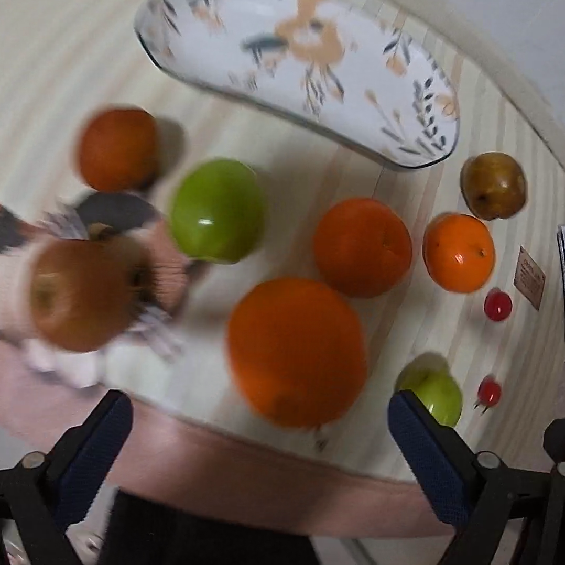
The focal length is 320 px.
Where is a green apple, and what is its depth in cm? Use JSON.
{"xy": [217, 211], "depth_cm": 14.9}
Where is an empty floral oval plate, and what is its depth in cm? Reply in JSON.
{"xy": [309, 64], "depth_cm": 19.0}
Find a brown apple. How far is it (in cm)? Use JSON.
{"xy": [78, 297], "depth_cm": 13.1}
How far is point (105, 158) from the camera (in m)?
0.135
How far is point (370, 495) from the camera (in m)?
0.228
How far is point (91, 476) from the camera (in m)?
0.074
